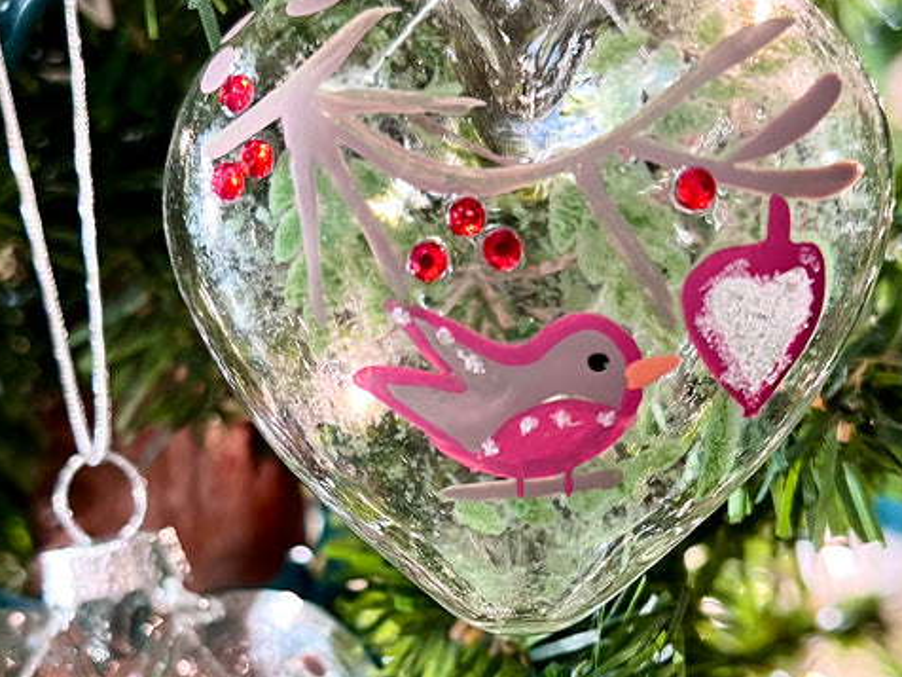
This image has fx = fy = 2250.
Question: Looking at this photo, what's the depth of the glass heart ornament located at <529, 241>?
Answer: 23.6 cm

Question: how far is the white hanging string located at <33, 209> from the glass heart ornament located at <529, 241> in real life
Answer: 6.2 cm

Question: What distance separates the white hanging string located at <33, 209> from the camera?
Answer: 26.2 cm

